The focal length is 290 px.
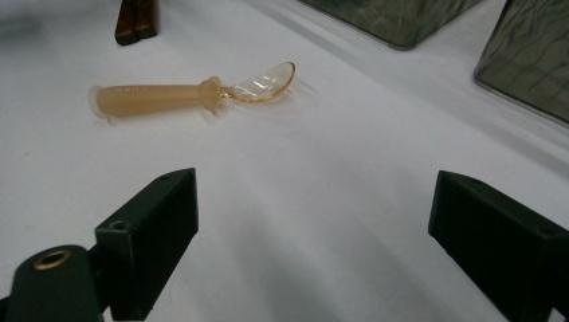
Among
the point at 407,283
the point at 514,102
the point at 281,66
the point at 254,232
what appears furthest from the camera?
the point at 281,66

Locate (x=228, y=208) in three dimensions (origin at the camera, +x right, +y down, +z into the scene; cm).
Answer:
(-2.7, 2.3, 14.3)

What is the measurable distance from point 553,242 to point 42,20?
0.41m

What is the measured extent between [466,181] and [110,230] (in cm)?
9.1

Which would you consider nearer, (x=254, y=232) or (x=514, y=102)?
(x=254, y=232)

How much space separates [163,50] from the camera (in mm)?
232

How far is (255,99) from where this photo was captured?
0.596ft

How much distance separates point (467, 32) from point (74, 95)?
282mm

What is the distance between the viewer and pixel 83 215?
15.2 centimetres

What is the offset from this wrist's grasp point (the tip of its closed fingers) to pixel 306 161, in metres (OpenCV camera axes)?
(0.003, -0.008, 0.041)

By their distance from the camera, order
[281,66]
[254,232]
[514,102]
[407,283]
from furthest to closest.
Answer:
[281,66] → [514,102] → [254,232] → [407,283]

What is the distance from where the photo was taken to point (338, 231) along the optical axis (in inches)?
5.10

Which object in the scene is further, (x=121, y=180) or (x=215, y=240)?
(x=121, y=180)

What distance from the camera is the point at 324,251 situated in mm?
125

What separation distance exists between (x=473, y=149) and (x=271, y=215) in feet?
0.34

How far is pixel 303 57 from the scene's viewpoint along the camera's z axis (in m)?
0.20

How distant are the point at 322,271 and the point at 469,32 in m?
0.19

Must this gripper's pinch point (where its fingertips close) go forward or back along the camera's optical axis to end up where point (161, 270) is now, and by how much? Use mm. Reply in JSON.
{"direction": "back", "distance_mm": 40}

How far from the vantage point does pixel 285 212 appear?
0.14m

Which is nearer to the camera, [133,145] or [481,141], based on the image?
[481,141]

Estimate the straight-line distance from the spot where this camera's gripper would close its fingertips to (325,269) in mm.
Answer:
39

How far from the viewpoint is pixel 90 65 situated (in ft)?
0.77

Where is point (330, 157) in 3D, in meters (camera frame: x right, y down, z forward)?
(0.025, -0.002, 0.153)

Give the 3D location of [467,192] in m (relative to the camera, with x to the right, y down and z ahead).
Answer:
(0.050, 0.008, 0.079)

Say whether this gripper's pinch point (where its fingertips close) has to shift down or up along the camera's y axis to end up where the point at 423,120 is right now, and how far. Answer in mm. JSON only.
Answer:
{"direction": "up", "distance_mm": 31}

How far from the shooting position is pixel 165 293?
12.4 centimetres

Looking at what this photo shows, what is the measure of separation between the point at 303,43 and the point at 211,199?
0.13 metres
